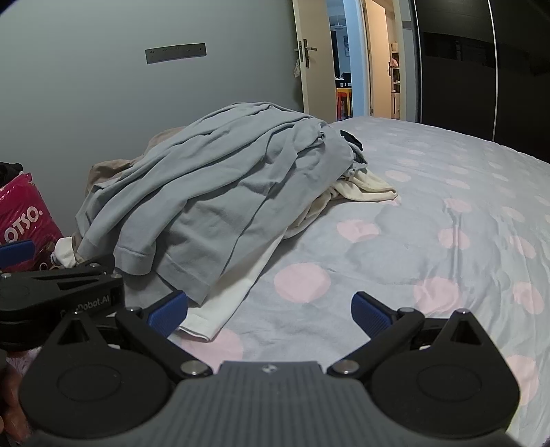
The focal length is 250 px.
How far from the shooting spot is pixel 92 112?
1018 mm

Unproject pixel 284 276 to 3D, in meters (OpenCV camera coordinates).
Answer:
(0.019, 0.062, 0.337)

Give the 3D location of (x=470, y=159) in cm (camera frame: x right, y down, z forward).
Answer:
(73.8, -25.8, 70.6)

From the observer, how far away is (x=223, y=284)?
30.8cm

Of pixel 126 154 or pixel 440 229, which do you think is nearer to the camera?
pixel 440 229

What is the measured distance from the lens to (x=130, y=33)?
0.974 m

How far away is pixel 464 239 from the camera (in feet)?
1.139

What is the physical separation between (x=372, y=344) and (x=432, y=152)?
3.092 feet

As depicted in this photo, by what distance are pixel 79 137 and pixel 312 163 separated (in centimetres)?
128.2

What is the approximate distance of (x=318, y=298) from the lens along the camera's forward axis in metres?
0.298

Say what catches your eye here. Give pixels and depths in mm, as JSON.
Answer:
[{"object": "white garment", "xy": [223, 309], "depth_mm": 287}, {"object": "polka-dot bedsheet", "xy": [430, 220], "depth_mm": 409}]

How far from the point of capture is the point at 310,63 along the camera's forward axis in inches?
73.43

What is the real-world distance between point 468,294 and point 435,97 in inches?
95.15

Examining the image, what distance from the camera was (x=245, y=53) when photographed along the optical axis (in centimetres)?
157.8

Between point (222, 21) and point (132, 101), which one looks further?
point (222, 21)

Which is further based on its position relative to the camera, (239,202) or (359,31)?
(359,31)

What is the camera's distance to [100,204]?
0.994 feet

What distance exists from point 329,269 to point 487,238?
31.4cm
